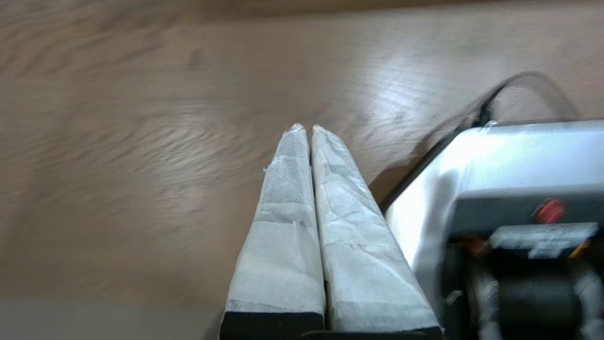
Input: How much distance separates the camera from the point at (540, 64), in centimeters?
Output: 84.4 centimeters from the camera.
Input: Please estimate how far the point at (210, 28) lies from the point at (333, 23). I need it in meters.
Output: About 0.267 meters apart.
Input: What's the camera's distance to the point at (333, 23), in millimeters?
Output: 853 millimeters or so.
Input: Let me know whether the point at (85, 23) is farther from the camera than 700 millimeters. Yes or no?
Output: yes
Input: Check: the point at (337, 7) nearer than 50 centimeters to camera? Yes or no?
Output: no
